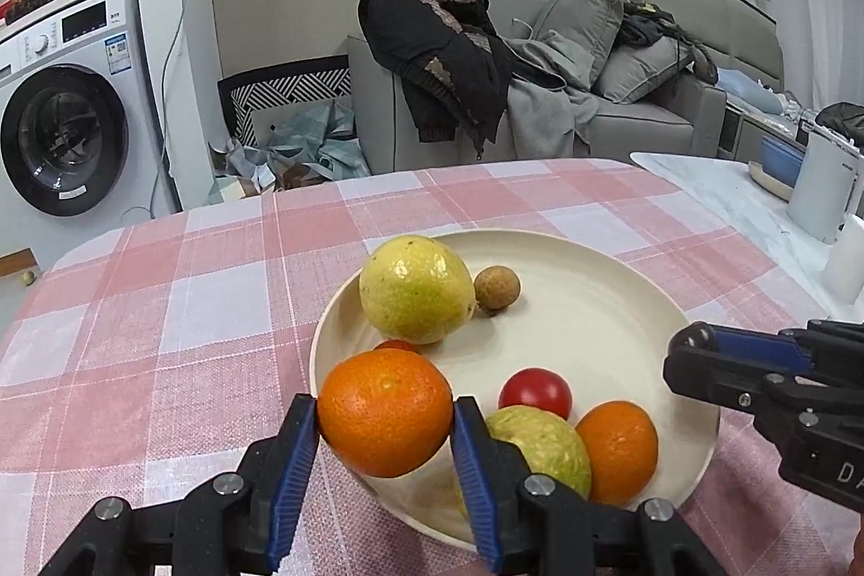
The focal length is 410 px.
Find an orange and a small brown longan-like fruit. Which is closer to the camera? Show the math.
Orange: pixel (386, 406), depth ≈ 10.4 cm
Small brown longan-like fruit: pixel (496, 286), depth ≈ 21.5 cm
Depths: 10.4 < 21.5
Closer: orange
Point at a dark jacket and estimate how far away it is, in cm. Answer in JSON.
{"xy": [422, 15], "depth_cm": 80.3}
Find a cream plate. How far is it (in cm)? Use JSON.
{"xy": [589, 319], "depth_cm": 21.6}
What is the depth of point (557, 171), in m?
0.398
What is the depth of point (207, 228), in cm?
32.7
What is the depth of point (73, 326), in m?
0.233
